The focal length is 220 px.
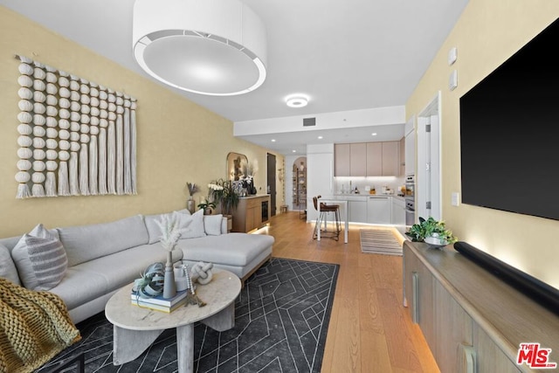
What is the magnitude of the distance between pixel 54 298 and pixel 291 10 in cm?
296

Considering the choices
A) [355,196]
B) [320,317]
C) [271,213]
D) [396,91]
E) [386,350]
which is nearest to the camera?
[386,350]

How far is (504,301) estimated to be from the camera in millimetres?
1022

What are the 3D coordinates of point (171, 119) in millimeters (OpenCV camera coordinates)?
(-1872, -1167, 3898)

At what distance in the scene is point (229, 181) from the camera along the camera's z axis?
5480 millimetres

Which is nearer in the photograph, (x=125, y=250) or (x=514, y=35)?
(x=514, y=35)

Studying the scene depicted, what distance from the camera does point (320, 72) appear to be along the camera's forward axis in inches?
127

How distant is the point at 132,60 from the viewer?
2.94 meters

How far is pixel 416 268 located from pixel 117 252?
10.2 ft

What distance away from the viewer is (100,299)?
199 centimetres

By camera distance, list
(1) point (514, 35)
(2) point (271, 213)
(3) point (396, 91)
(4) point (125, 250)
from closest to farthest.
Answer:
(1) point (514, 35) → (4) point (125, 250) → (3) point (396, 91) → (2) point (271, 213)

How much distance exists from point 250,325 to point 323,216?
5079mm

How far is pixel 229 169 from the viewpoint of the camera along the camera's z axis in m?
5.59

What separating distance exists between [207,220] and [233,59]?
2565 millimetres

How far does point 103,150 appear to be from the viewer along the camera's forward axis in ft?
9.20

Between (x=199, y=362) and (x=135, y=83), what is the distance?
3.58m

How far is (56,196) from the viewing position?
7.86 ft

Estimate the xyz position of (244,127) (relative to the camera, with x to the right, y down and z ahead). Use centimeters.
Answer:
(-88, -149, 570)

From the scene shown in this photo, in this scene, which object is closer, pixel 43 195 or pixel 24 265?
pixel 24 265

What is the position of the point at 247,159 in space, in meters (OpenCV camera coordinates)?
(-0.93, -0.79, 6.54)

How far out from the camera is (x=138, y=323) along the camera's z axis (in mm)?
1365

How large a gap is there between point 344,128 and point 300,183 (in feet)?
16.2
